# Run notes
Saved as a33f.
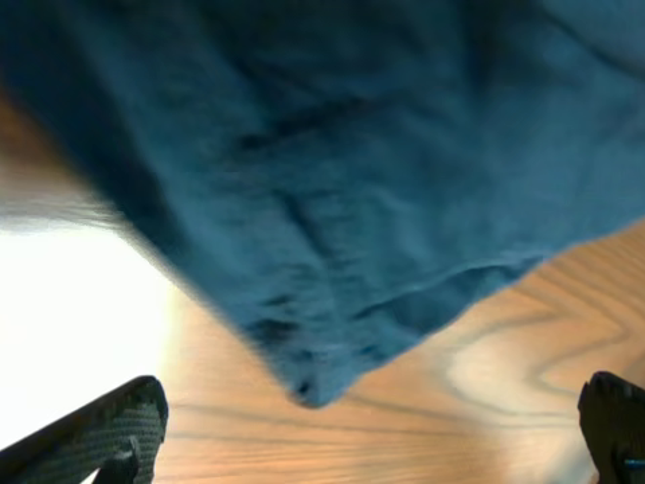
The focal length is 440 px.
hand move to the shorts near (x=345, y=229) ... Left 0.9 centimeters, up 0.9 centimeters, forward 6.9 centimeters.
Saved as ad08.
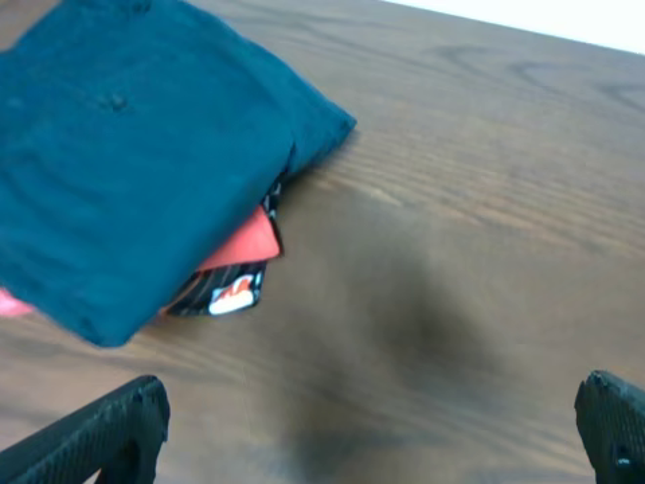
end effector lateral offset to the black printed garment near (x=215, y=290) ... Left 11.4 centimeters.
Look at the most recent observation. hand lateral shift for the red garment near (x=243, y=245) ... Left 9.3 centimeters.
